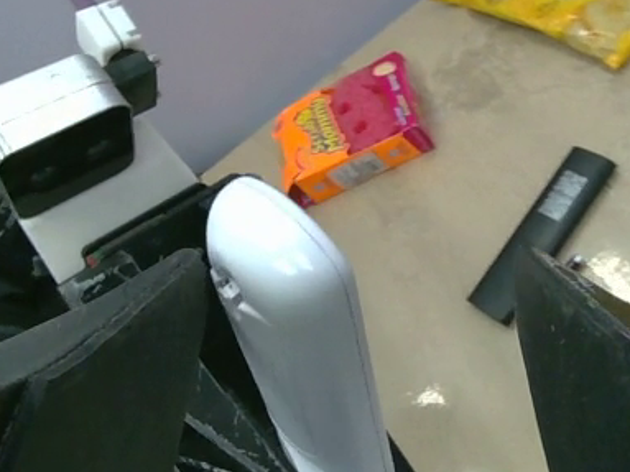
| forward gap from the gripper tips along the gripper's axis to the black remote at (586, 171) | 243 mm |
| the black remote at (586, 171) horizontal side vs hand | right |
